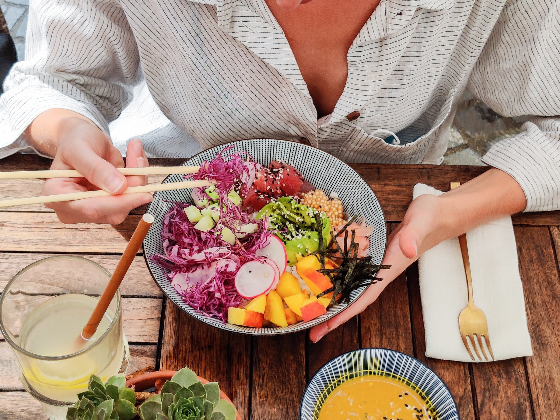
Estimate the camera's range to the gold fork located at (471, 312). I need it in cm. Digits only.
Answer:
60.2
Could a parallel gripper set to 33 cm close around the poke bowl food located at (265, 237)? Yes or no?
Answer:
yes
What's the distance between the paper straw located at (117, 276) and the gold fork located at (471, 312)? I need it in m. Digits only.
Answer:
0.323
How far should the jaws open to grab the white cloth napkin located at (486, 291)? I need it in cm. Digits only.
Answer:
9.3
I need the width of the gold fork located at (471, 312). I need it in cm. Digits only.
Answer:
2.1
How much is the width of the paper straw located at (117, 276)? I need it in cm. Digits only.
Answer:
0.7
